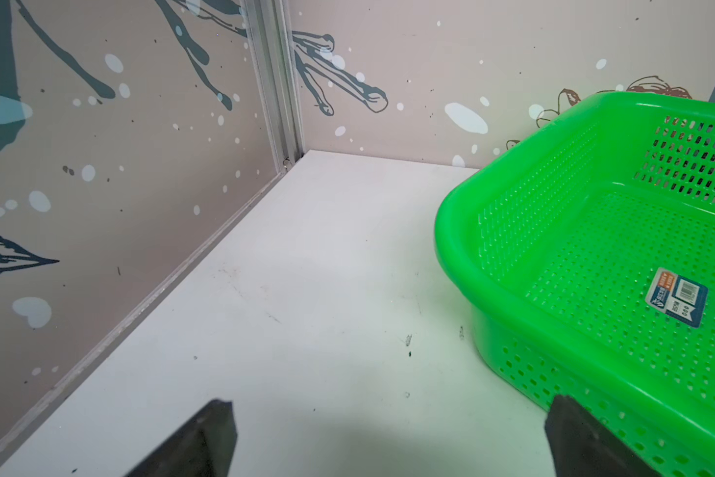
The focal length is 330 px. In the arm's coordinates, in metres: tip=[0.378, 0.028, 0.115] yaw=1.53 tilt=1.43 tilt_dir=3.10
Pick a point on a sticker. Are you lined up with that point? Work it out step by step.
Sticker: pixel (677, 297)
Spot straight below the gripper: below the picture
Error right in the picture ~ 0.228 m
Error up in the picture ~ 0.135 m
Picture right, in the arm's axes = (cos(yaw), sin(yaw)) = (cos(1.53), sin(1.53)) = (0.041, 0.999)
Picture up, in the arm's axes = (-sin(yaw), cos(yaw)) = (-0.999, 0.041)
Move = error right * picture right + error up * picture up = 0.228 * (0.041, 0.999) + 0.135 * (-0.999, 0.041) = (-0.126, 0.233) m
Target = tip + move = (0.378, 0.028) + (-0.126, 0.233) = (0.252, 0.261) m
Distance to move = sqrt((-0.126)**2 + 0.233**2) = 0.265 m
Lined up (within 0.02 m)? 0.265 >= 0.02, so no
